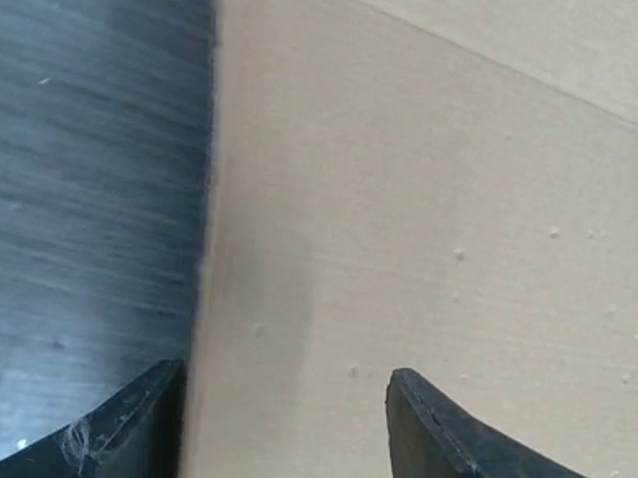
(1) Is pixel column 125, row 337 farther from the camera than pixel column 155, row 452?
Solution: Yes
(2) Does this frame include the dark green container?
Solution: No
